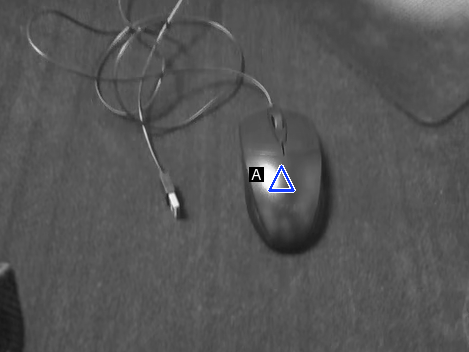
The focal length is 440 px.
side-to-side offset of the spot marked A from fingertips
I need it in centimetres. right: 4.9cm
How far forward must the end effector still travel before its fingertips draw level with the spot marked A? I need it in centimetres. 21.6cm
